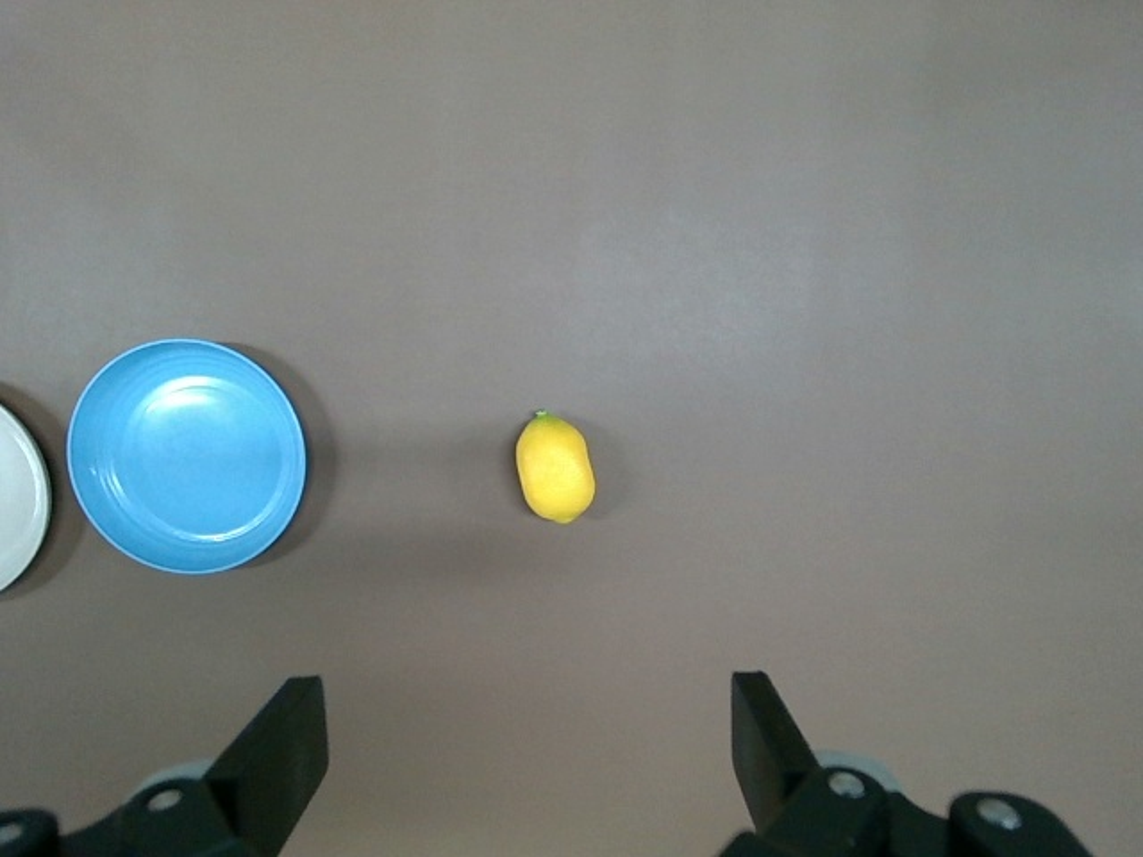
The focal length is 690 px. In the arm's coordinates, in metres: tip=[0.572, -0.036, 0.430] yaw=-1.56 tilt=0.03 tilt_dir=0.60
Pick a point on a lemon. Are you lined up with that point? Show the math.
Lemon: at (558, 481)
Where the gripper would land: (565, 463)
Gap right in the image: about -0.006 m
Gap up in the image: about -0.014 m
Image right, in the arm's axes = (cos(yaw), sin(yaw)) = (cos(-1.56), sin(-1.56)) = (0.011, -1.000)
Image up, in the arm's axes = (-sin(yaw), cos(yaw)) = (1.000, 0.011)
Move = gap right * image right + gap up * image up = -0.006 * (0.011, -1.000) + (-0.014) * (1.000, 0.011) = (-0.014, 0.006) m
New position = tip + move = (0.572, -0.036) + (-0.014, 0.006) = (0.558, -0.030) m
Length of the move = sqrt((-0.014)^2 + 0.006^2) = 0.015 m
Lined up (within 0.02 m)? 0.015 < 0.02, so yes
